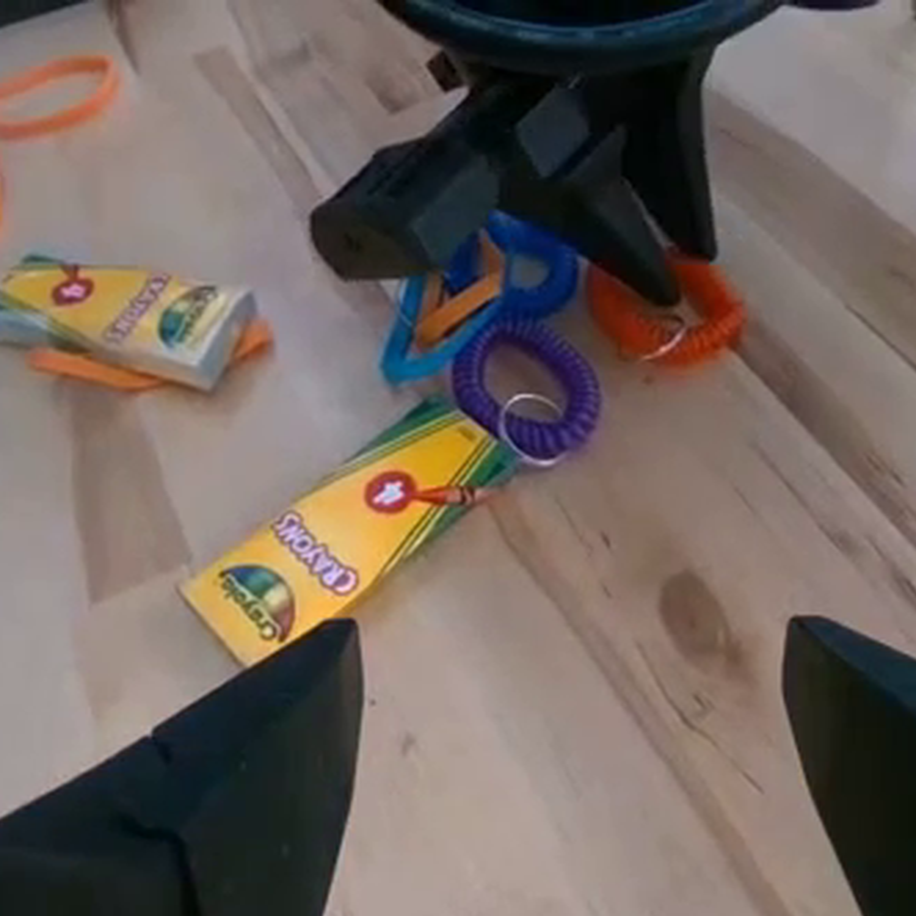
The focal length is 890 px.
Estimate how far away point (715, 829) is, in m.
0.212
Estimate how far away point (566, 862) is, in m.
0.210
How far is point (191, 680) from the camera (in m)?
0.243
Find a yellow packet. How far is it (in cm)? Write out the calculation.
Pixel: (288, 580)
Endpoints: (217, 632), (483, 431)
Size in pixels = sqrt((483 - 217)^2 + (632 - 431)^2) = 333 px
True size: about 9.5 cm
Depth = focal length * true size / size in pixels = 890 * 9.5 / 333 = 25.4 cm
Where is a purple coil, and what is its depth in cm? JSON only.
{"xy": [547, 440], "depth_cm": 27.3}
